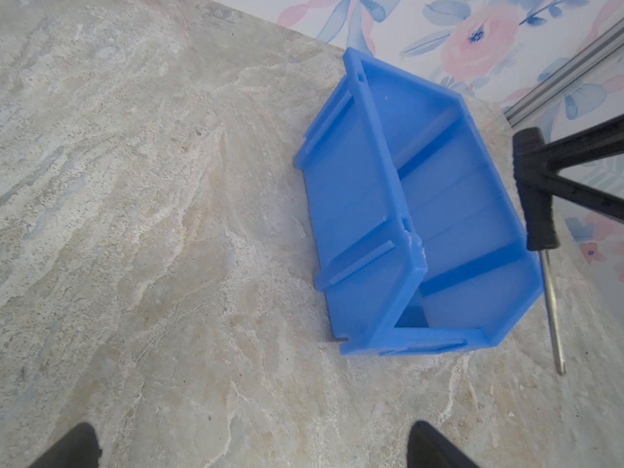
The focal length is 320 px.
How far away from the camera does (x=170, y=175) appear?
0.883 ft

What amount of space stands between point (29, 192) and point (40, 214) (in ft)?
0.061

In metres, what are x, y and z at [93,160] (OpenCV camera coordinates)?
(-0.178, -0.057, 0.236)

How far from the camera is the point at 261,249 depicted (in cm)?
28.7

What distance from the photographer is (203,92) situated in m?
0.332

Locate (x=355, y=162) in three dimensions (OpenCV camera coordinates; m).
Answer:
(0.032, -0.054, 0.279)

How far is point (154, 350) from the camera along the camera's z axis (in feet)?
0.667

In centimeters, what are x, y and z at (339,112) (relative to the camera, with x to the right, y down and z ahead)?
(2.0, -9.8, 29.6)

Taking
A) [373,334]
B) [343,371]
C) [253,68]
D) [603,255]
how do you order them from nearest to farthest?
1. [373,334]
2. [343,371]
3. [253,68]
4. [603,255]

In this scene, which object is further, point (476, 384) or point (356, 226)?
point (476, 384)

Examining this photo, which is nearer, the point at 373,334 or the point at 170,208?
the point at 373,334

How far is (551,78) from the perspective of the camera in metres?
0.787

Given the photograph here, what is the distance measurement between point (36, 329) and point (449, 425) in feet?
1.150

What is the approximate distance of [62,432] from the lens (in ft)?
0.515

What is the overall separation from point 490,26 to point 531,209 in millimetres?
524

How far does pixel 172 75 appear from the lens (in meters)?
0.320

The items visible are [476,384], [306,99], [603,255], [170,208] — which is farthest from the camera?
[603,255]

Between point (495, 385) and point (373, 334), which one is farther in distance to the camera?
point (495, 385)

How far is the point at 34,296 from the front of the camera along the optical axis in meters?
0.176

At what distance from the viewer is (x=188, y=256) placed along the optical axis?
0.808 feet

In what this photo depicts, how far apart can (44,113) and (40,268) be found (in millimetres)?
128

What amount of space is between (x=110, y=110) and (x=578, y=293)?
2.243 ft

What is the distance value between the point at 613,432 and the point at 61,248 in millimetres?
635
